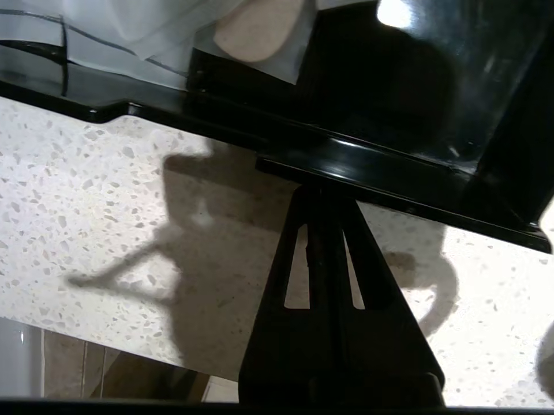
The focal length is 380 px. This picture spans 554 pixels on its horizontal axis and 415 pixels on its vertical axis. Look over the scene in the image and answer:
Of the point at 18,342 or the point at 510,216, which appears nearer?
the point at 510,216

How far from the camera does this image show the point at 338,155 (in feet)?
0.39

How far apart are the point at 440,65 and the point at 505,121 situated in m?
0.03

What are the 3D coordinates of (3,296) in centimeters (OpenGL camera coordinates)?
(-13.7, -4.5, -19.1)

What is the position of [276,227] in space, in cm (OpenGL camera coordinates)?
(0.0, -0.9, -16.0)

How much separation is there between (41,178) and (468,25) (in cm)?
17.5

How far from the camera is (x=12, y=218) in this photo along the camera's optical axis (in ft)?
0.57

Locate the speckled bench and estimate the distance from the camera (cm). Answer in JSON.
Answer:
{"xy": [36, 202], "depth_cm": 16.9}

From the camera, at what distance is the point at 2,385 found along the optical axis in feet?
1.91

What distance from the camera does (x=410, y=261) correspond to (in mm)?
158

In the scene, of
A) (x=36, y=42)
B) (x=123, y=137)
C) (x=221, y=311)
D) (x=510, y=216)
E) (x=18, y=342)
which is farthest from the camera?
(x=18, y=342)

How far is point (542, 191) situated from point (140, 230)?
0.15 m

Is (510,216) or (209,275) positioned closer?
(510,216)

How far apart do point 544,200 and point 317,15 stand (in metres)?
0.09

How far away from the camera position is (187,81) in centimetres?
13.4

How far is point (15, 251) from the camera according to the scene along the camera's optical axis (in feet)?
0.59

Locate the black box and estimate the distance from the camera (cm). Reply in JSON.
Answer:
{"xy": [393, 166], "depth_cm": 12.3}

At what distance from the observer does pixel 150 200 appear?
16.3 cm

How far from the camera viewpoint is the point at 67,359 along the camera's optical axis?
1.865 ft
